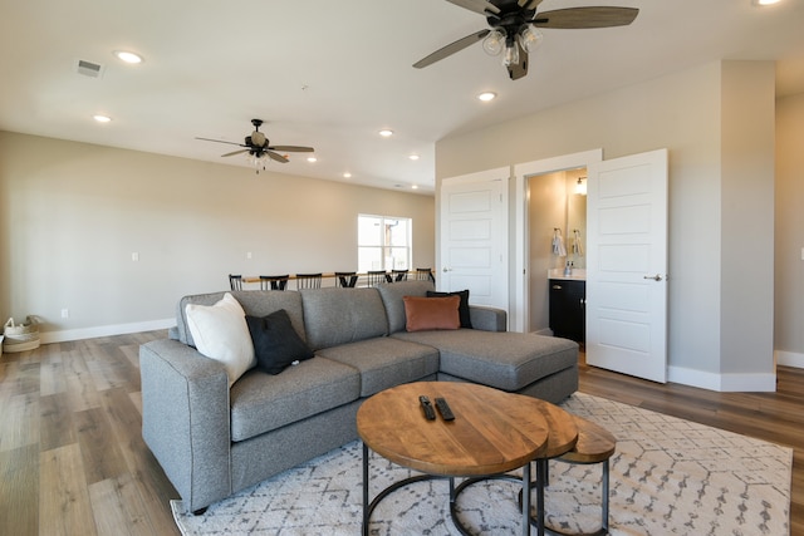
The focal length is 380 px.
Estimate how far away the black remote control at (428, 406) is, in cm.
158.6
